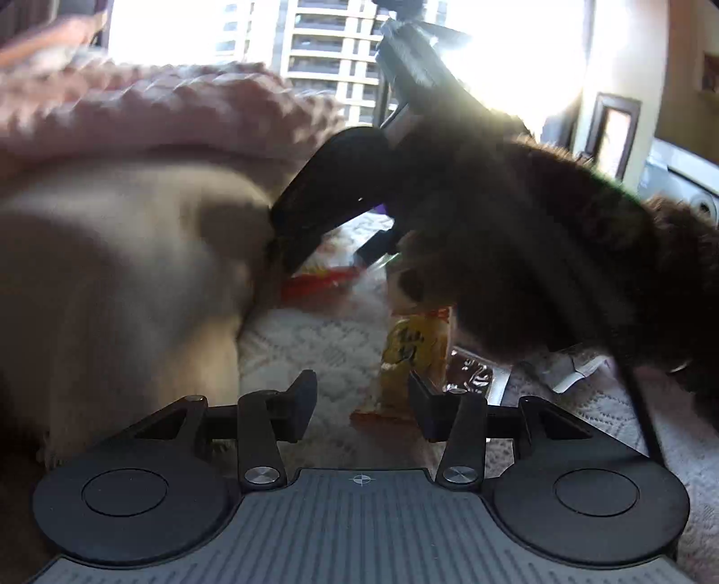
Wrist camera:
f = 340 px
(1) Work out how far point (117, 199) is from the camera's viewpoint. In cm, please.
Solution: 8.7 cm
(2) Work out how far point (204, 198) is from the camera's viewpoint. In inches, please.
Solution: 5.1 in
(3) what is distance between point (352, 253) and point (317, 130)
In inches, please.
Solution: 5.5 in
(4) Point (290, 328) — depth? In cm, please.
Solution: 22.5 cm
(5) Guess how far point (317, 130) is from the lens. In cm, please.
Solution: 19.8 cm
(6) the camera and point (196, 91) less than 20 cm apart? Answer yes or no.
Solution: yes
